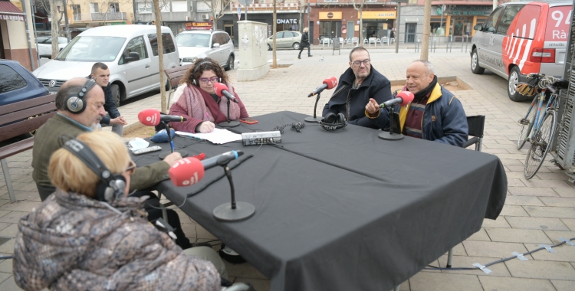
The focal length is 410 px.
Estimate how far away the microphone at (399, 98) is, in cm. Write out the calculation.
Opposite edges: (382, 107), (408, 91)
True span across the line of sight ≈ 21.9 cm
Span in the image = √((408 - 382)² + (107 - 91)²) = 31 px
Depth = focal length · true span / span in the image = 410 · 21.9 / 31 = 289.6 cm
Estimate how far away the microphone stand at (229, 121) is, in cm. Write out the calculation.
Opposite edges: (228, 97), (228, 127)
True span across the line of sight ≈ 26.3 cm
Span in the image = 127 - 97 = 30 px
Depth = focal length · true span / span in the image = 410 · 26.3 / 30 = 359.4 cm
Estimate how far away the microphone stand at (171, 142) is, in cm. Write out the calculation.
Opposite edges: (164, 122), (164, 159)
True span across the line of sight ≈ 25.3 cm
Span in the image = 159 - 122 = 37 px
Depth = focal length · true span / span in the image = 410 · 25.3 / 37 = 280.4 cm
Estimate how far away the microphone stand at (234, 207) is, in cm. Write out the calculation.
Opposite edges: (227, 165), (227, 221)
True span across the line of sight ≈ 25.0 cm
Span in the image = 221 - 165 = 56 px
Depth = focal length · true span / span in the image = 410 · 25.0 / 56 = 183.0 cm
